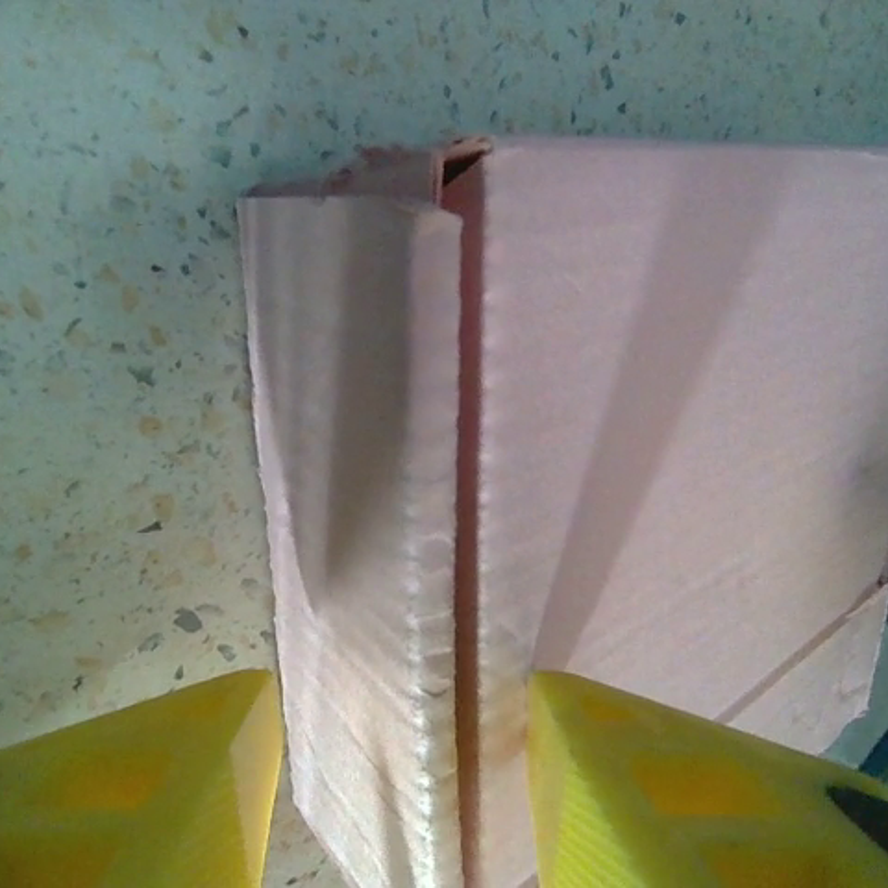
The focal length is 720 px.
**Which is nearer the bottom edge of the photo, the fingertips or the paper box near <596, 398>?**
the fingertips

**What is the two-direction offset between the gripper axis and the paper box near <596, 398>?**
right: 0.024 m; up: 0.038 m

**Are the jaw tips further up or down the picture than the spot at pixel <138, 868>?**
up

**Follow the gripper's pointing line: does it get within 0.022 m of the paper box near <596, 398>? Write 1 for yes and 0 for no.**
0

